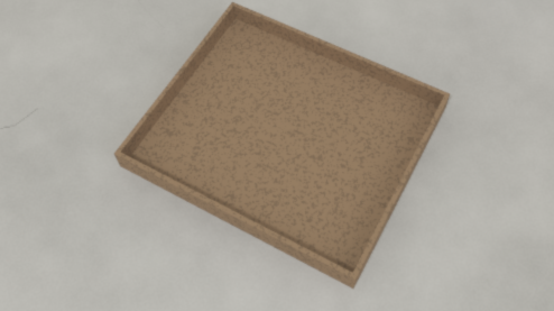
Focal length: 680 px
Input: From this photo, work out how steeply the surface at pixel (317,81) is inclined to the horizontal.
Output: 0 degrees.
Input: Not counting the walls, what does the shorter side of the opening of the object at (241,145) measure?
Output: 9.0 centimeters.
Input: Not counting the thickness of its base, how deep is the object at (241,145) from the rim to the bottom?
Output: 1.0 centimeters.
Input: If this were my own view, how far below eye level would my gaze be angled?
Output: 62 degrees.
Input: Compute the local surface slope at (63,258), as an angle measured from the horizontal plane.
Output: 0 degrees.
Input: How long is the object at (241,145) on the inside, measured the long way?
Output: 10.8 centimeters.
